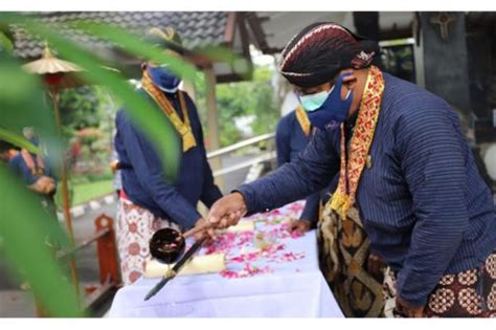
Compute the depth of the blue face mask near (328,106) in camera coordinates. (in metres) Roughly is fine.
3.1 metres

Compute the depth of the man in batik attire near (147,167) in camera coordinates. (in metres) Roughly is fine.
4.0 metres

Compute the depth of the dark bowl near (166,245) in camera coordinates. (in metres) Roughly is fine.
3.4 metres

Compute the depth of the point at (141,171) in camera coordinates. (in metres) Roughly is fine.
4.0 metres

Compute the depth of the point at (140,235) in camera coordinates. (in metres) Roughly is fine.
4.2 metres

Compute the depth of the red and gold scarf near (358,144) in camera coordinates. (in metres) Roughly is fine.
3.1 metres

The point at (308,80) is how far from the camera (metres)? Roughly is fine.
3.1 metres

